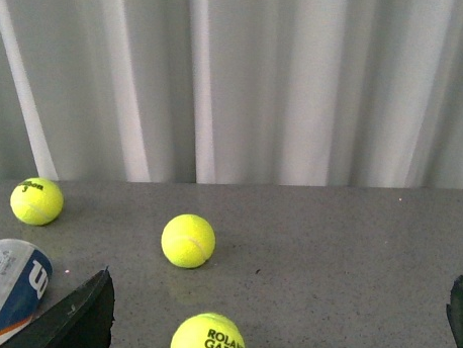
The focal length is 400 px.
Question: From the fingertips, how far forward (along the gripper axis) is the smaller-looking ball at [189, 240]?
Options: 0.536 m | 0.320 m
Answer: 0.320 m

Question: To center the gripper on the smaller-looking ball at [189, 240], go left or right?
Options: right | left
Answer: left

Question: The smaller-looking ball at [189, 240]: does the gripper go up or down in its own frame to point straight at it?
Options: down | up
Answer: down

